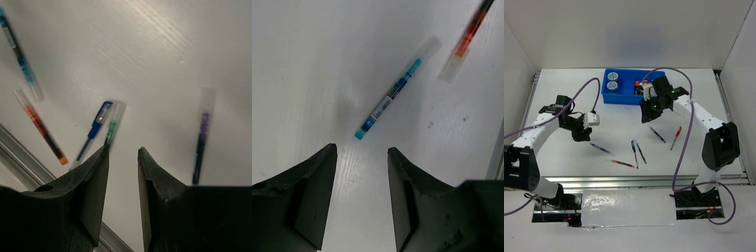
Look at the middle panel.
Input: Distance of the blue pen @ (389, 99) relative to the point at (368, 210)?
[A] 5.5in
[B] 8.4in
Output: A
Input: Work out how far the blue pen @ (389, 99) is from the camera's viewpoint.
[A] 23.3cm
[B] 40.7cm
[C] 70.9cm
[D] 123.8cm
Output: A
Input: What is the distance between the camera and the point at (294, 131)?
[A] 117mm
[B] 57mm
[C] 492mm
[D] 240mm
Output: D
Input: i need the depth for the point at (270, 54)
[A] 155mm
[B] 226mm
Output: B
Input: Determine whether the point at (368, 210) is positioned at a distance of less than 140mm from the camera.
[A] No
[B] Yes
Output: A
